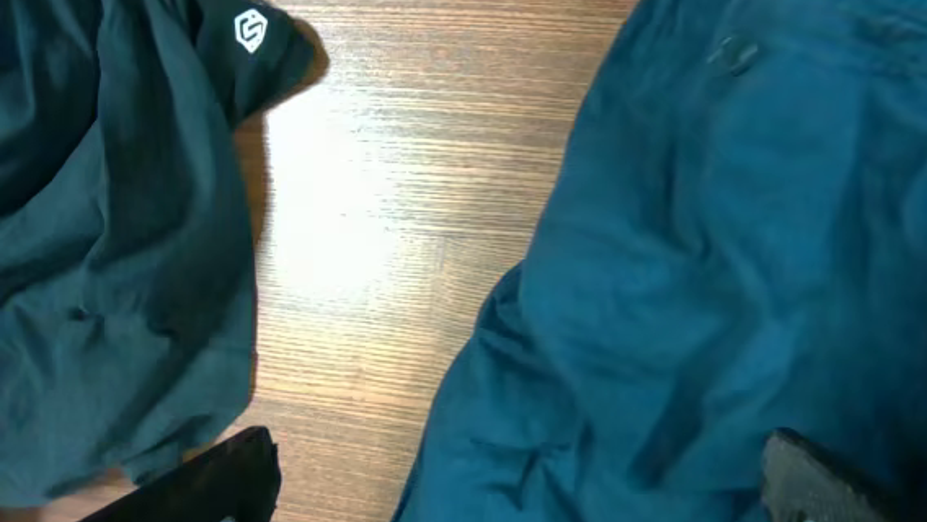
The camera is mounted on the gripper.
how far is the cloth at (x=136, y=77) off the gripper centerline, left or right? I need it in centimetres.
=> left by 18
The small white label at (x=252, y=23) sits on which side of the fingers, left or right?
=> left
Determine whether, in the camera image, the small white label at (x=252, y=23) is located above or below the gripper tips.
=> above
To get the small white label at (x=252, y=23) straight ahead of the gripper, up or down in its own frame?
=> up
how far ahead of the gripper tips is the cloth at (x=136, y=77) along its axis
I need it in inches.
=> 7
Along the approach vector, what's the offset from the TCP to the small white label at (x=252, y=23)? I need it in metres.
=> 0.21
